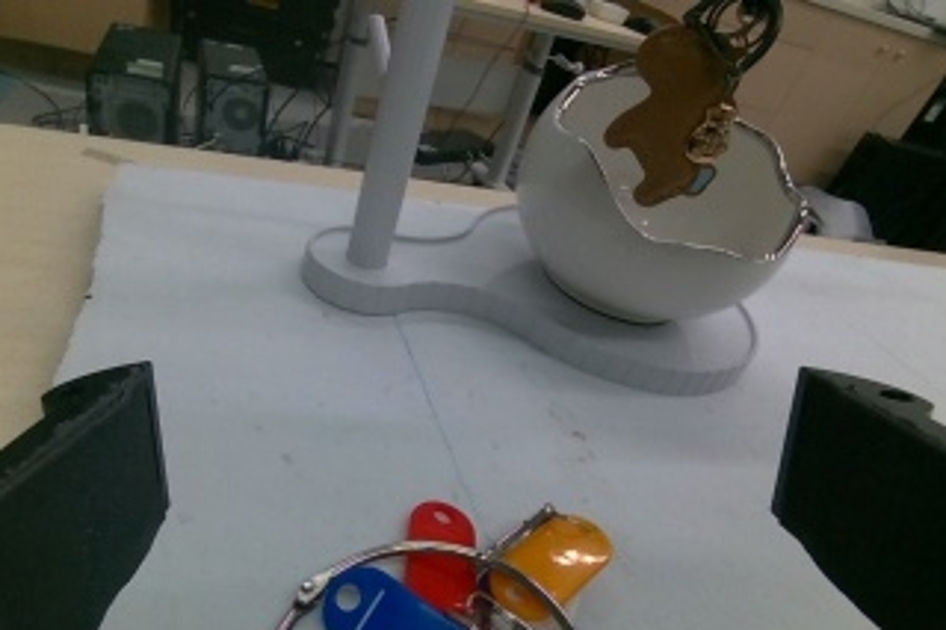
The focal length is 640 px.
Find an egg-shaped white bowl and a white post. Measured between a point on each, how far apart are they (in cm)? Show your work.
Egg-shaped white bowl: at (663, 261), depth ~ 27.5 cm
White post: at (412, 57), depth ~ 25.1 cm
Offset across the image ~ 13.2 cm
Depth offset = 27.5 - 25.1 = 2.4 cm
Total distance = sqrt(offset across the image**2 + depth offset**2) = sqrt(13.2**2 + 2.4**2) = 13.4 cm
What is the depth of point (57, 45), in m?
2.042
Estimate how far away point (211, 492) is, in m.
0.200
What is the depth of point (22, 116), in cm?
182.4
